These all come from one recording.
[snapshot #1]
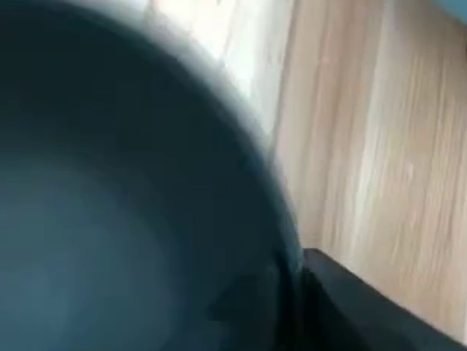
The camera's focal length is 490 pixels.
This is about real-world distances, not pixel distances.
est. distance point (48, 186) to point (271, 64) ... 89mm
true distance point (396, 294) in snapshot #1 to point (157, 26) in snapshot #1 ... 129mm
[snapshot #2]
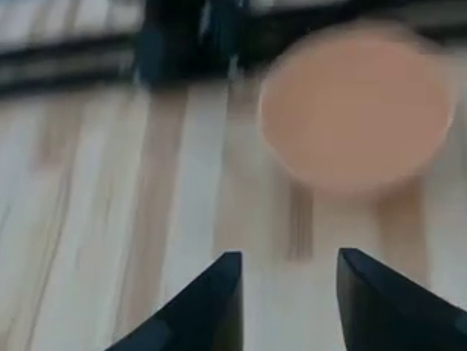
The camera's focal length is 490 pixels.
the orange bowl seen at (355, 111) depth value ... 410mm
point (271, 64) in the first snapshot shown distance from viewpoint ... 181mm
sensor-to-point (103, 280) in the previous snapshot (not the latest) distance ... 149mm
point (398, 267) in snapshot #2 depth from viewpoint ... 375mm
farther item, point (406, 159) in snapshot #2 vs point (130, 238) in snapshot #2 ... point (130, 238) in snapshot #2
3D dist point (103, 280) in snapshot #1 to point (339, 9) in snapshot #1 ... 129mm
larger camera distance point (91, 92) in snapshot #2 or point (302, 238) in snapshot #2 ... point (91, 92) in snapshot #2
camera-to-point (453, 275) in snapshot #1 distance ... 168mm
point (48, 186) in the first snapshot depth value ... 150mm
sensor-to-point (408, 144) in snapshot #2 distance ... 369mm
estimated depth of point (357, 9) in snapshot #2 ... 464mm
